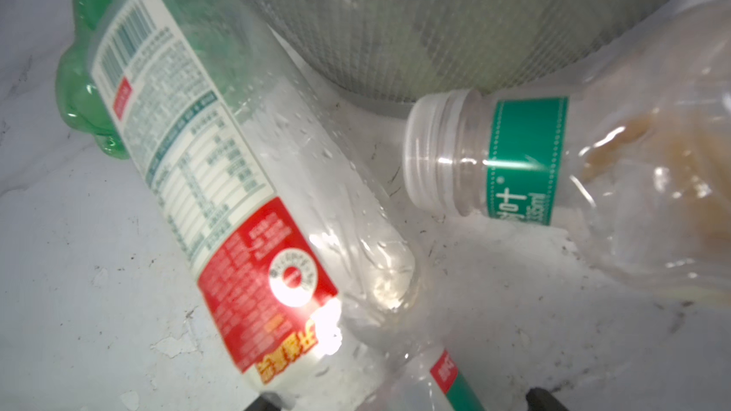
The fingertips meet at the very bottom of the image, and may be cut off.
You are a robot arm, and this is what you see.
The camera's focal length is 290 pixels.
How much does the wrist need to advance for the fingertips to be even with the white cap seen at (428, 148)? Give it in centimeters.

About 3.3 centimeters.

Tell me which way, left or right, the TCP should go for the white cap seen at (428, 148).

Right.

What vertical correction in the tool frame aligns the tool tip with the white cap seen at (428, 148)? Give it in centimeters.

7.0 centimeters up.

